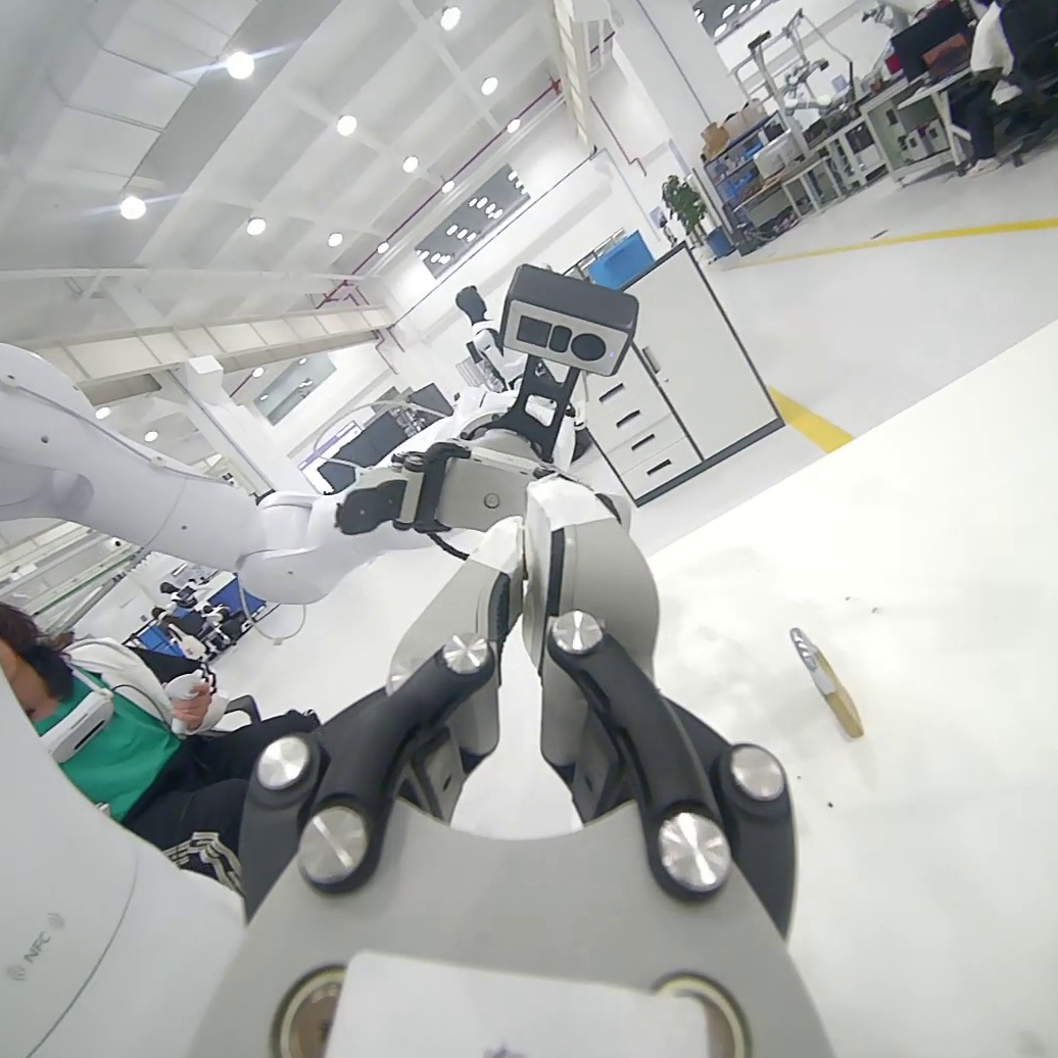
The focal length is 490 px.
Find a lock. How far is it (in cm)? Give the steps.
Location: (827, 683)
Edges: (793, 628), (861, 736)
Size in pixels = √((861 - 793)² + (736 - 628)²) = 128 px
Real size ≈ 6.9 cm
Distance from the camera = focal length × real size / size in pixels = 490 × 6.9 / 128 = 26.4 cm
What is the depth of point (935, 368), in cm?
189.7
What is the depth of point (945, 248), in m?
2.87
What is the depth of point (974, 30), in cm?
304.5
